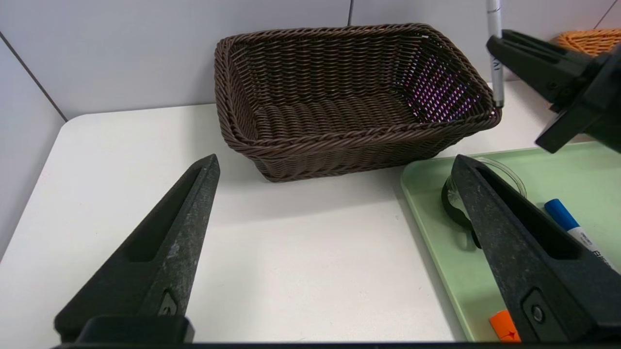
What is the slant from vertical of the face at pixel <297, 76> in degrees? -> approximately 10°
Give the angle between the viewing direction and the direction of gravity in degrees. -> approximately 38°
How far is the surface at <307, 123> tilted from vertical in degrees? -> approximately 89°
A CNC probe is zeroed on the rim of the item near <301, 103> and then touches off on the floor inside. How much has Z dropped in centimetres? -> approximately 9.4 cm
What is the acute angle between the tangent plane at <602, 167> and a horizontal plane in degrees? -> approximately 1°
